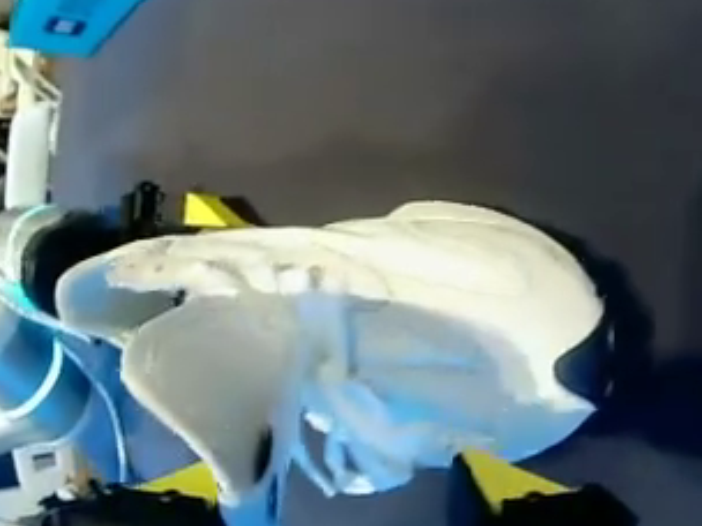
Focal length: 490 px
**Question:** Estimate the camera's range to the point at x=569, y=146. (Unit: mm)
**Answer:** About 173 millimetres

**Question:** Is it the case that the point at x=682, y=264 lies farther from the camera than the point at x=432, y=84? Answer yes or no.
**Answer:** No

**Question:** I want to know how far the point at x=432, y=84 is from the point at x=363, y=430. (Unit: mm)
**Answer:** About 157 millimetres

